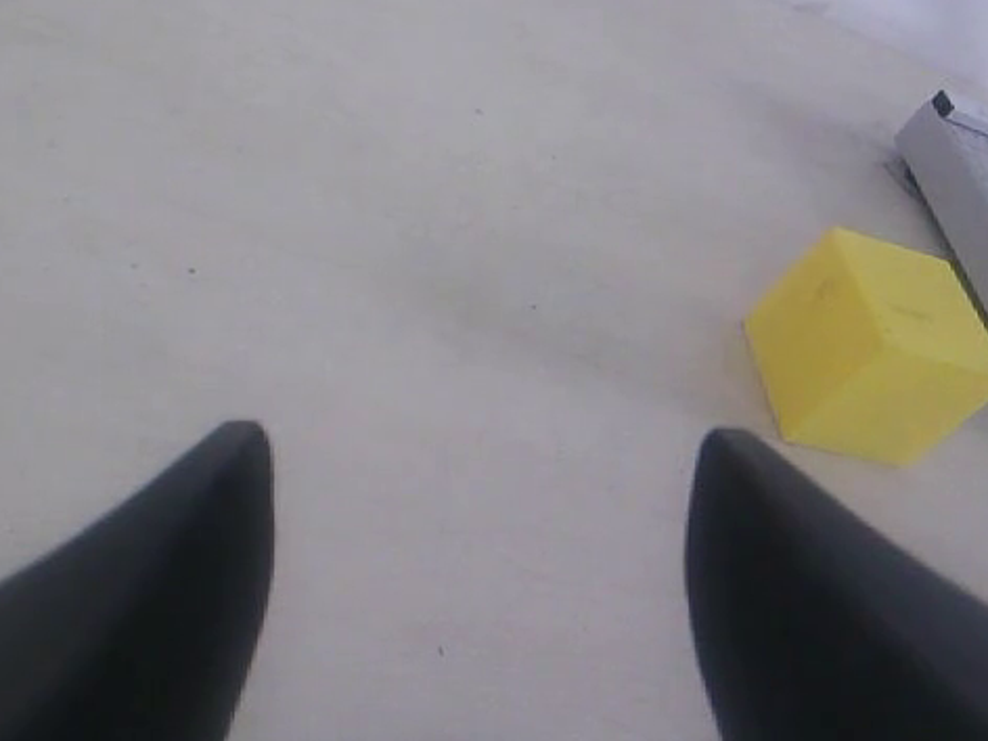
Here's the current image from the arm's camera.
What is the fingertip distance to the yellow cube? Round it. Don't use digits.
twenty-seven centimetres
